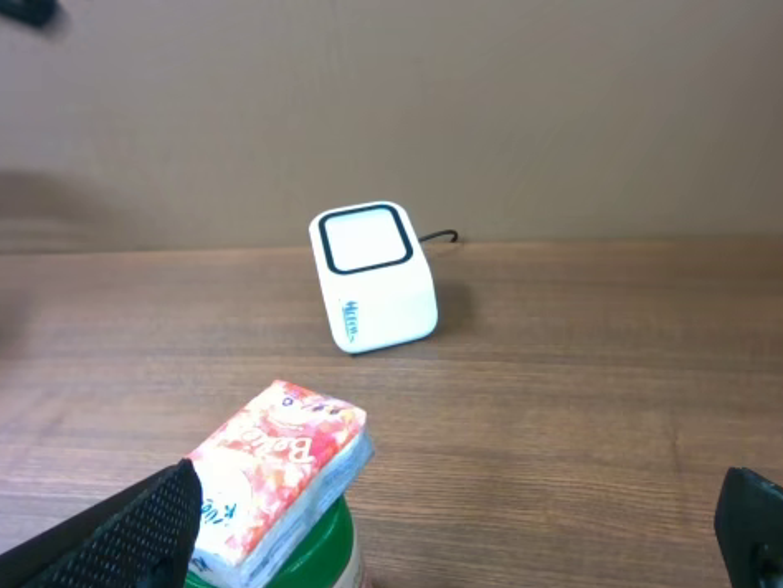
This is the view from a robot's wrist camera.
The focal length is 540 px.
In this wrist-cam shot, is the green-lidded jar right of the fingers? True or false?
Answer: False
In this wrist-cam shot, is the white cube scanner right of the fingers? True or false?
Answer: False
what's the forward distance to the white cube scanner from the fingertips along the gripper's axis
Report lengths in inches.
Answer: 12.9in
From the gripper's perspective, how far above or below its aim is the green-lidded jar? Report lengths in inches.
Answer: Down by 3.9in
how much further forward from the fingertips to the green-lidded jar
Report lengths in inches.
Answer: 2.4in
